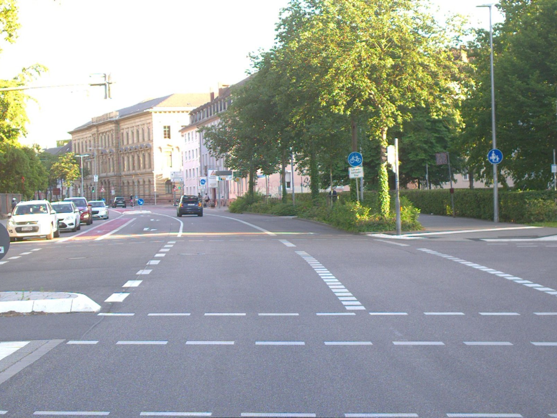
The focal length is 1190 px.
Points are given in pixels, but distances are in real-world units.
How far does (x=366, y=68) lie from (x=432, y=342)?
29613 mm

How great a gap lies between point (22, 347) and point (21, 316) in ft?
11.4

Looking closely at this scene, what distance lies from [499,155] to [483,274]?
86.4 feet

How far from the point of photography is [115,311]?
15595 mm

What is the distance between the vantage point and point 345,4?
42.8 meters

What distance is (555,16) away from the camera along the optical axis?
4633 centimetres

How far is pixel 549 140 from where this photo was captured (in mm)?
47757

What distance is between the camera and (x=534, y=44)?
47.5 m

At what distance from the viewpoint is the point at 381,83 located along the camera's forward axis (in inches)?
1660

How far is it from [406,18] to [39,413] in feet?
112

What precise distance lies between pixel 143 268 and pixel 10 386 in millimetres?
15466

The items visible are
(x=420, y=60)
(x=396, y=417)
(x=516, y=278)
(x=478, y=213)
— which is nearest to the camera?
(x=396, y=417)

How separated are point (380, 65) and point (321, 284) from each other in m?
23.5

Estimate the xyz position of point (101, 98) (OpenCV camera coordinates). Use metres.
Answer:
(-6.17, -3.83, 41.55)

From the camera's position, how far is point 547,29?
48.9 meters

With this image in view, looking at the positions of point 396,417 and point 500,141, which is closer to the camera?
point 396,417

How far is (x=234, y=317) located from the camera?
1481cm

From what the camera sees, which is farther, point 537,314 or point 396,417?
point 537,314

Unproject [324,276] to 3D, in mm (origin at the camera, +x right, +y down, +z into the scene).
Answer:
(845, 1228, 21872)

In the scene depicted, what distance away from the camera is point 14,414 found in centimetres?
817

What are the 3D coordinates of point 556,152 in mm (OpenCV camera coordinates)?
(12825, -2595, 55335)

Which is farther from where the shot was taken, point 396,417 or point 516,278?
point 516,278

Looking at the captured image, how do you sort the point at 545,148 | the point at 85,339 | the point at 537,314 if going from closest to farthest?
the point at 85,339 → the point at 537,314 → the point at 545,148
